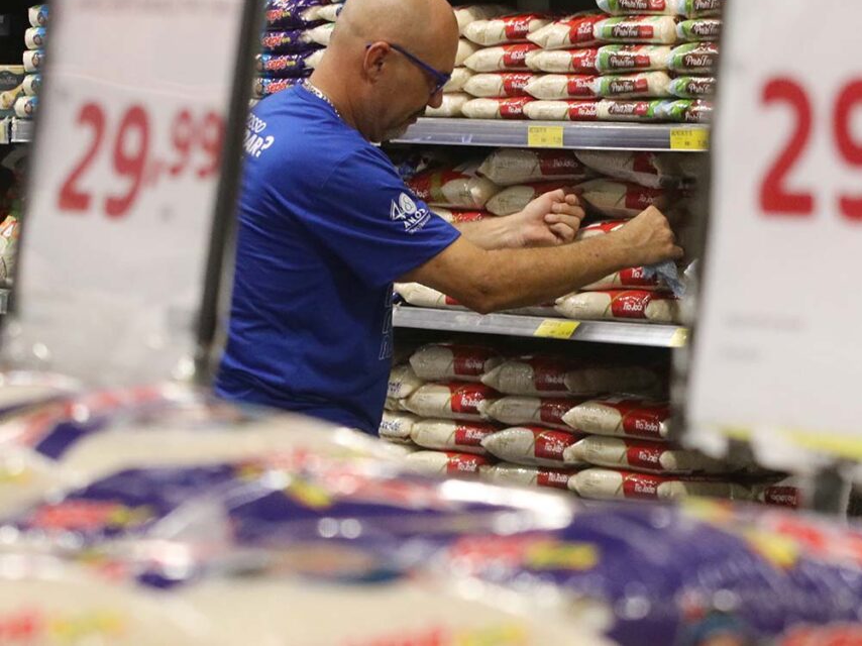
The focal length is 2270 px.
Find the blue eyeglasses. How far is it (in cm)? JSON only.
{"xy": [422, 66], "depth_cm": 425.1}
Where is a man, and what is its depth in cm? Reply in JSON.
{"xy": [378, 222], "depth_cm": 397.0}
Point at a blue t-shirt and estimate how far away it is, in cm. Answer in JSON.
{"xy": [318, 263], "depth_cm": 404.0}
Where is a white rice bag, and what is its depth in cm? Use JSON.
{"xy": [644, 456], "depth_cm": 498.1}
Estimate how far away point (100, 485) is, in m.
2.323
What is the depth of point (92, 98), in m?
2.793
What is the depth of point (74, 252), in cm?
277.8
